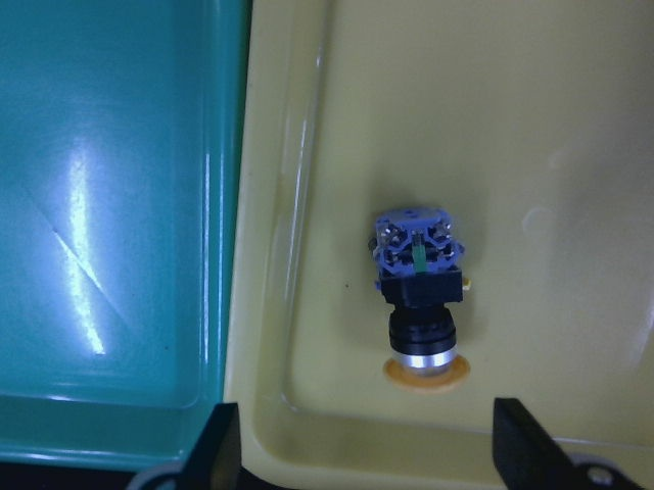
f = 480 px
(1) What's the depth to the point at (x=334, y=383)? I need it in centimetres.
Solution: Roughly 24.1 centimetres.
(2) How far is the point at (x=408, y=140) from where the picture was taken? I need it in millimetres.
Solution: About 206 millimetres from the camera.
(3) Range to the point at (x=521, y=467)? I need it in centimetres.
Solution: 12.5 centimetres, roughly.
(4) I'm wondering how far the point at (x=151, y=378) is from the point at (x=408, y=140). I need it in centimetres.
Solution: Straight line: 17.1 centimetres.
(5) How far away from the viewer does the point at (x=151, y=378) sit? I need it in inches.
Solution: The depth is 9.5 inches.
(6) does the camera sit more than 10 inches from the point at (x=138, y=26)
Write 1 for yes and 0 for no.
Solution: 0
